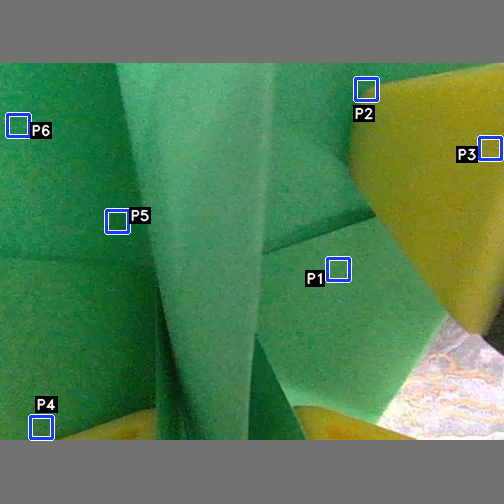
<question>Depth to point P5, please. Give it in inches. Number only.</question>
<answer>3</answer>
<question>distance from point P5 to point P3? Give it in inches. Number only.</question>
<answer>2</answer>
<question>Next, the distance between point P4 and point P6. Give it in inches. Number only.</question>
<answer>2</answer>
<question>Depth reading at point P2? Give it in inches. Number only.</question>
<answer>4</answer>
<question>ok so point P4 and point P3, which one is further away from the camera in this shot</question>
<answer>point P4</answer>
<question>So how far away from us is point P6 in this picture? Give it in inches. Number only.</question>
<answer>3</answer>
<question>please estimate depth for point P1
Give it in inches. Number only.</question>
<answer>4</answer>
